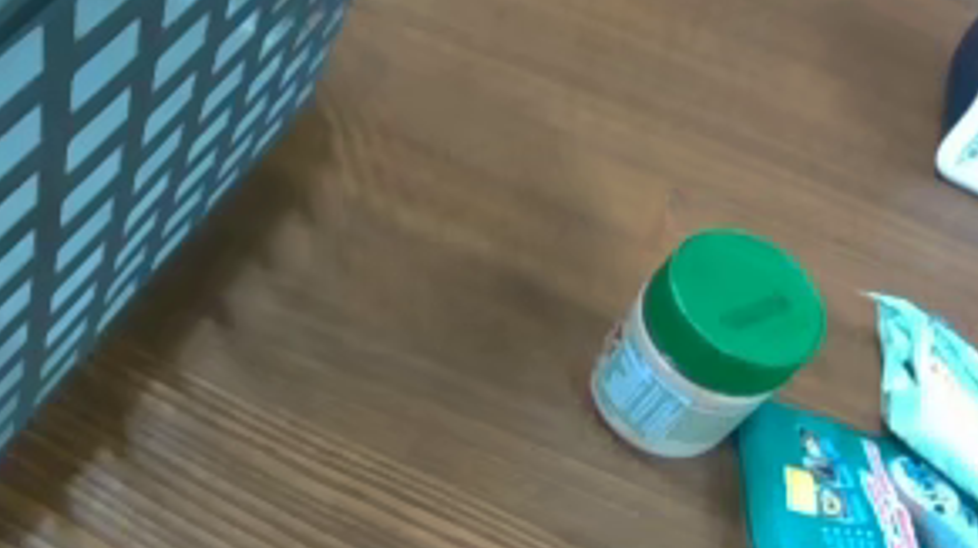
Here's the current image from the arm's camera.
Moving the green-lidded jar away from the photo's centre by pushing: which side is the pusher on, left or right? Format: JSON
Answer: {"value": "left"}
If someone blew on the green-lidded jar from the side facing away from the middle of the photo, which way would it drift in the image, right or left? Format: JSON
Answer: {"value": "left"}
